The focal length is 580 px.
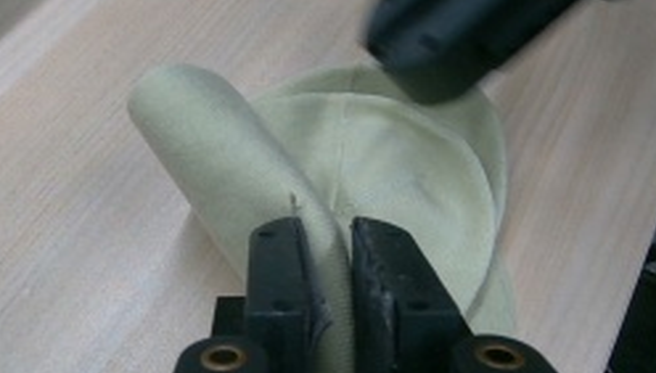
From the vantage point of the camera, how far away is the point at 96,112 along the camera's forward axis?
6.90 inches

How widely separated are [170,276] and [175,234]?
0.013m

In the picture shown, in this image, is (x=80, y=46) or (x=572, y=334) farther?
(x=80, y=46)

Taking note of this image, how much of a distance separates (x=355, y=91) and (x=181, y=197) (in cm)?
5.8

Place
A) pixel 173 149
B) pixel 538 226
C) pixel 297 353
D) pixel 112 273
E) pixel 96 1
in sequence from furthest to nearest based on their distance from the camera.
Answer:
1. pixel 96 1
2. pixel 538 226
3. pixel 112 273
4. pixel 173 149
5. pixel 297 353

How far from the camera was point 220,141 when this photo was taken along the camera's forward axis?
10.2 cm

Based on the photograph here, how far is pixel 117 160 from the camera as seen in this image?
168 millimetres

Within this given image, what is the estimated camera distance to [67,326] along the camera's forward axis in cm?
14.3

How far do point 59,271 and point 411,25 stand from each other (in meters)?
0.110

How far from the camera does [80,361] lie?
14.0cm

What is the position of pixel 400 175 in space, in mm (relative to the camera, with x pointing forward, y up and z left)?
(140, 2, -17)

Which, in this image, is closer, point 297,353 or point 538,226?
point 297,353

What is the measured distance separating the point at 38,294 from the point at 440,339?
12.0 centimetres

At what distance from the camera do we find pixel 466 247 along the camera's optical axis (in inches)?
5.29

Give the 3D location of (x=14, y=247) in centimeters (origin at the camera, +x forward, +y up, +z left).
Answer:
(15.2, -1.7, 8.7)

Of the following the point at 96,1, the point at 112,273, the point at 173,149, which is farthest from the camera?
the point at 96,1

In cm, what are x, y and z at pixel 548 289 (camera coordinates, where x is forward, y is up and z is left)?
(16.4, -2.9, -6.1)

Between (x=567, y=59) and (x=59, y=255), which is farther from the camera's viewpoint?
(x=567, y=59)

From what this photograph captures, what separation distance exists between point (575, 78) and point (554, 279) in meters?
0.073

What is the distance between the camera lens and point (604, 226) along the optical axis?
0.575 ft

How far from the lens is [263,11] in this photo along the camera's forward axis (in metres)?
0.202

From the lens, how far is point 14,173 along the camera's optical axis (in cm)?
16.2

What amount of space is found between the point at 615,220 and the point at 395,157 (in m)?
0.079
